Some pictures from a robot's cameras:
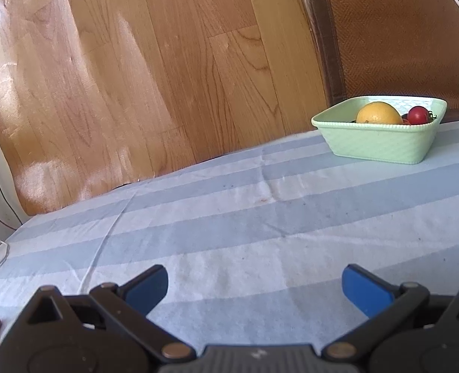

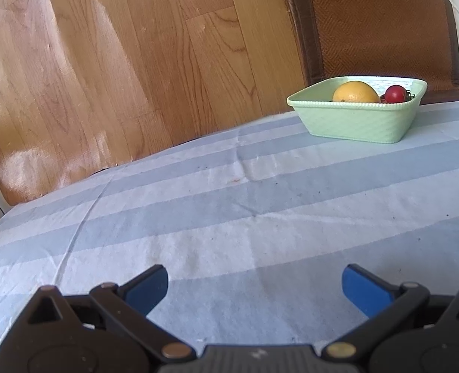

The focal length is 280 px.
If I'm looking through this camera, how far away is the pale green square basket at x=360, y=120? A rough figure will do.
about 28 cm
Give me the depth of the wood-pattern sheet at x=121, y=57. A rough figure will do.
about 44 cm
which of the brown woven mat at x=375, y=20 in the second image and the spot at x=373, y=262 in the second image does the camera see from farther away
the brown woven mat at x=375, y=20 in the second image
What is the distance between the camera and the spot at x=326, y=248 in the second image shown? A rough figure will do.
about 18 cm
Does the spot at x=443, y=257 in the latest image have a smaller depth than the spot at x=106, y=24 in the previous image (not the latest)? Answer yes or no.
yes
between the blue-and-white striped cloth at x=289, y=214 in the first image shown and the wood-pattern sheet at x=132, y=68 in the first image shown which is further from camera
the wood-pattern sheet
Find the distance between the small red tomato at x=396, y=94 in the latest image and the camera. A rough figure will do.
about 26 cm
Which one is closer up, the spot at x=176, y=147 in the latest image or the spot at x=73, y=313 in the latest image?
the spot at x=73, y=313 in the latest image
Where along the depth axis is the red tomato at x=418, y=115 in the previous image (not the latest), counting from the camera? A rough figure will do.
about 25 cm
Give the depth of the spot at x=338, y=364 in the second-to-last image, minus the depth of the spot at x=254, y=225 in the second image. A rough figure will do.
-17 cm
